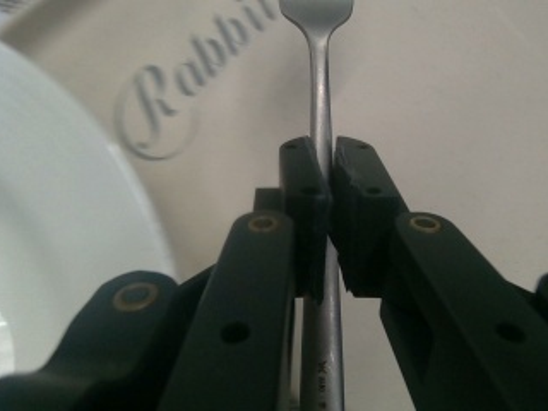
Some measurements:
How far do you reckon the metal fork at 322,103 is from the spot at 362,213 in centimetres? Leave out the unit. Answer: 4.7
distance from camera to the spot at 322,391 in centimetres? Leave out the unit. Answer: 8.4
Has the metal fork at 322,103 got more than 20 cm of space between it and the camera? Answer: no
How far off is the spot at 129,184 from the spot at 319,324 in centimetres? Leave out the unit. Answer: 6.4
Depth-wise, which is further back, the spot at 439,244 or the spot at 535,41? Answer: spot at 535,41
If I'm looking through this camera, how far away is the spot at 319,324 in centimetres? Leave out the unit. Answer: 8.9
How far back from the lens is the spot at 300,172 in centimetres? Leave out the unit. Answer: 9.4
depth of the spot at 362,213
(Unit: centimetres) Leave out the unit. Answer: 8.2
